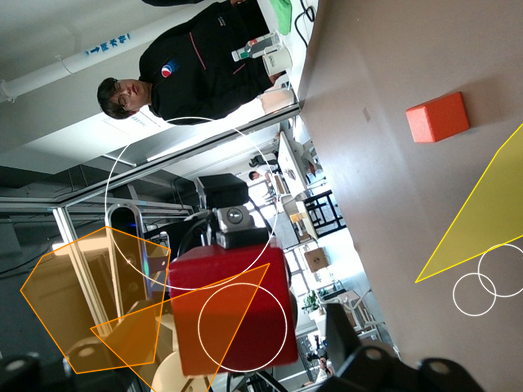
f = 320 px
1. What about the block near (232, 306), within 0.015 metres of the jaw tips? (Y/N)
N
